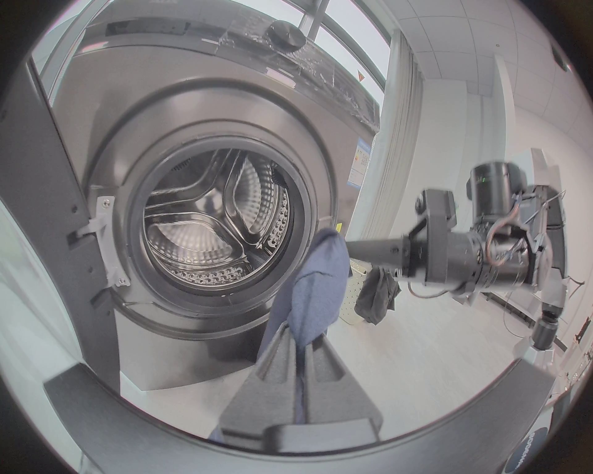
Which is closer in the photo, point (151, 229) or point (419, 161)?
point (151, 229)

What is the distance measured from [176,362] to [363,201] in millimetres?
1693

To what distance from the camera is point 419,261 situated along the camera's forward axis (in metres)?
0.10

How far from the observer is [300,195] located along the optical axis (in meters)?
0.28

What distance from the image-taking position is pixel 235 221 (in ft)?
1.72

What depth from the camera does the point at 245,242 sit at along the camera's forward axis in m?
0.59

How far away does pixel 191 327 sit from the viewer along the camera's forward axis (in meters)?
0.25

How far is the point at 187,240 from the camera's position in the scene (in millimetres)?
452

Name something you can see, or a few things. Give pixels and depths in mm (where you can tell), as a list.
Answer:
- open drum [216,227]: 495 mm
- garment [315,289]

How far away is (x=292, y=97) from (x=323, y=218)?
239mm

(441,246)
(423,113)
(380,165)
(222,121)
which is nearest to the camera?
(441,246)

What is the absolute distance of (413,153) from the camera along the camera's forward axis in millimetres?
1860

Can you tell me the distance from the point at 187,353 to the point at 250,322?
0.533 feet

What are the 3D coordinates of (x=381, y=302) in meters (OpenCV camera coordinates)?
(0.335, 0.264, 0.562)

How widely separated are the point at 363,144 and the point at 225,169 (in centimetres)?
38.7

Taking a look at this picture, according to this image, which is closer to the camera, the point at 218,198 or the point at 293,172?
the point at 293,172

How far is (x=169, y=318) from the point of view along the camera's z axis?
218 mm

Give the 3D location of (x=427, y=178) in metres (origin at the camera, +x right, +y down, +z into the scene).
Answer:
(1.828, -0.816, 1.778)
